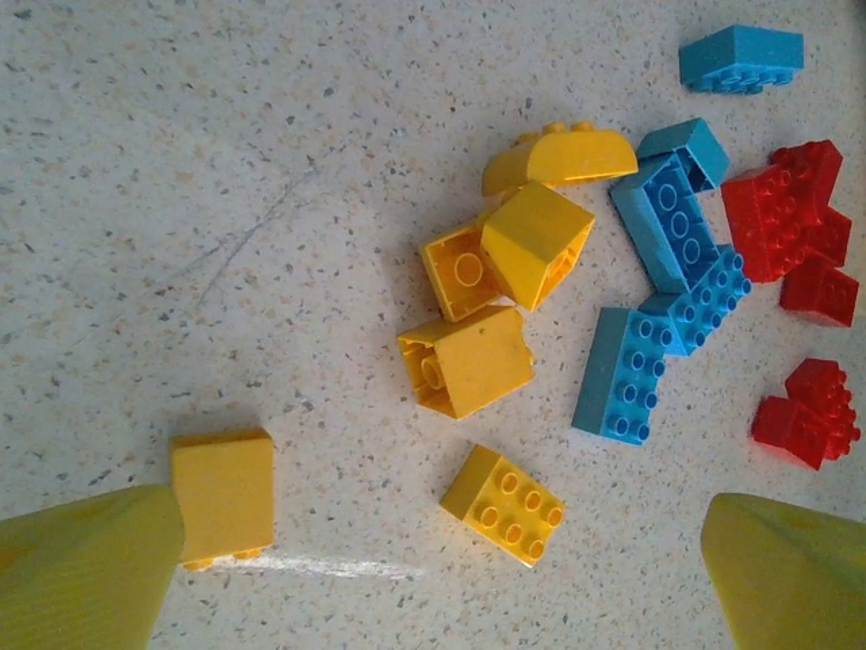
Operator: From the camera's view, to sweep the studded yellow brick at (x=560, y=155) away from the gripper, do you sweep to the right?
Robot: yes
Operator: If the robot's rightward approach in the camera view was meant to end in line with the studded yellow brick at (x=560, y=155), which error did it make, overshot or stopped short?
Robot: stopped short
